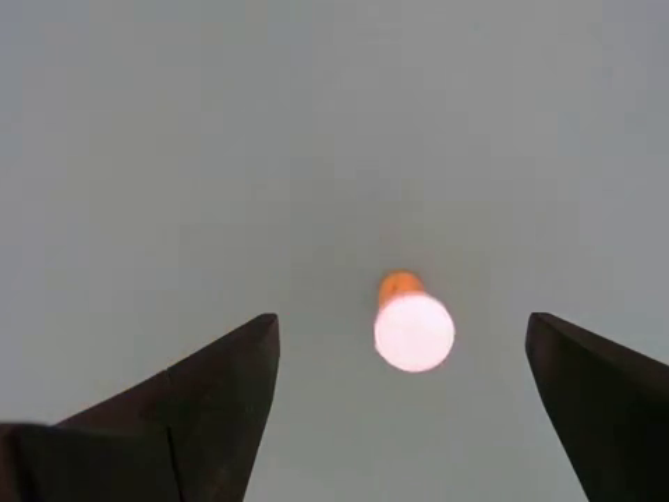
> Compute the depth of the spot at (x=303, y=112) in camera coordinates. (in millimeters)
About 203 millimeters.
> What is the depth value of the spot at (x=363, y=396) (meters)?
About 0.216 meters.
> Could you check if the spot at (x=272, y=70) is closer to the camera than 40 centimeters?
Yep.
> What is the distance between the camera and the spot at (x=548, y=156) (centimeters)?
About 19.6 centimeters.
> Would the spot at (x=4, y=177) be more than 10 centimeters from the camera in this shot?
Yep.
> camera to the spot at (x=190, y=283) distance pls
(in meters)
About 0.217 meters.
